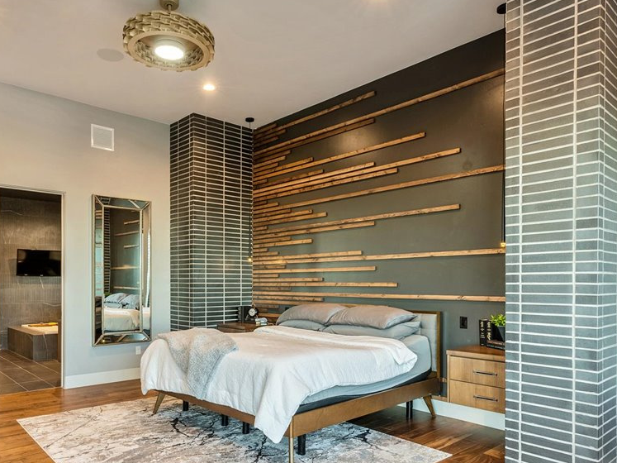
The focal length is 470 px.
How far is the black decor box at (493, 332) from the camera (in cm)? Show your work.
Edge pixels: (488, 319), (489, 347)
Actual span ~ 21.9 cm
Span in the image = sqrt((489 - 488)**2 + (347 - 319)**2) = 28 px
Distance from the camera = focal length * actual span / span in the image = 470 * 21.9 / 28 = 367.6 cm
